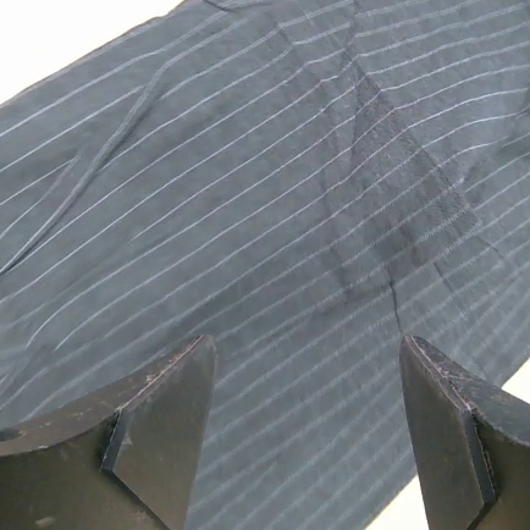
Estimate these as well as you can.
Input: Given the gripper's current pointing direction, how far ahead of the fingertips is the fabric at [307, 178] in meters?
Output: 0.114 m
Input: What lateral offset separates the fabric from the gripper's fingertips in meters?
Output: 0.003 m to the left
